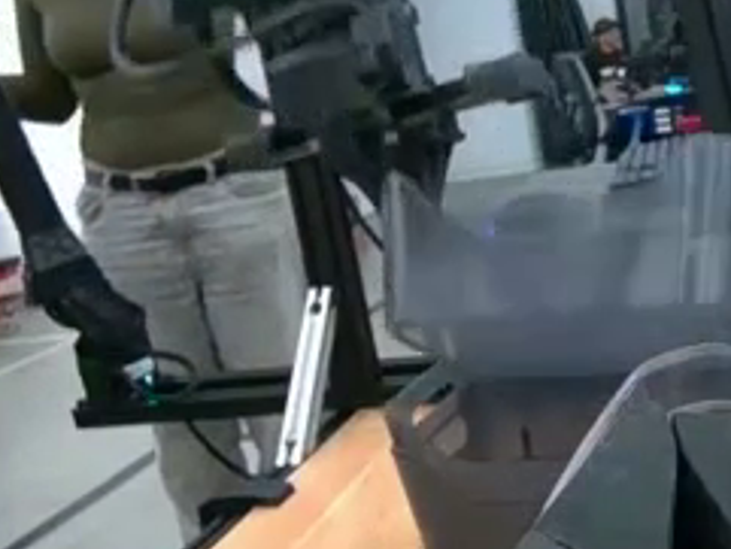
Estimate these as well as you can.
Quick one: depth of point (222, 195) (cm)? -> 134.5 centimetres
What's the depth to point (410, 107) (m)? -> 0.532 metres
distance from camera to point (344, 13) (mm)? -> 509 millimetres
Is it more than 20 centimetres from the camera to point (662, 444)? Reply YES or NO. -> NO
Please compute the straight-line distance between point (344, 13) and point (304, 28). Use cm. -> 2.1 centimetres
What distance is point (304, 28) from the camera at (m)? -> 0.510 metres
